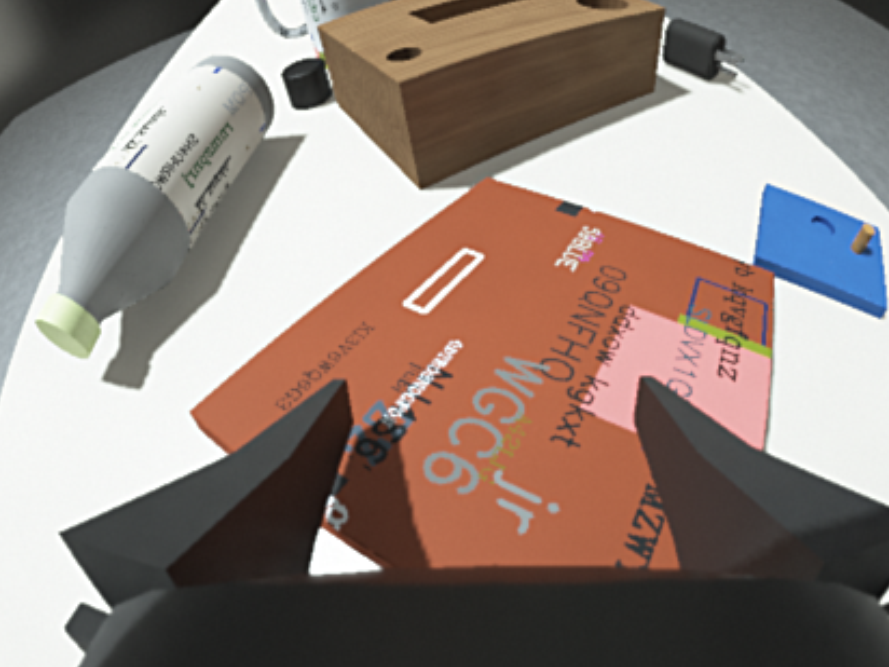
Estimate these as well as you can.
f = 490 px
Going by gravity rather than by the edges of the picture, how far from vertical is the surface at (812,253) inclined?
~90°.
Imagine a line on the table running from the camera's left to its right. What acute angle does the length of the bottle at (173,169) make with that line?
~81°.
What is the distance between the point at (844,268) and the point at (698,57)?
~18.8 centimetres.
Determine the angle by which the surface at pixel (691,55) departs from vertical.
~1°.
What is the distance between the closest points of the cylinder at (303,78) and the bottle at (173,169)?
~3.4 centimetres.
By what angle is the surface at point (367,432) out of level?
~15°.
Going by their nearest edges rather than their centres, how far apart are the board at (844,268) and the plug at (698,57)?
~11.5 centimetres.
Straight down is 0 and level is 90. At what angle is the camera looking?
~35°.
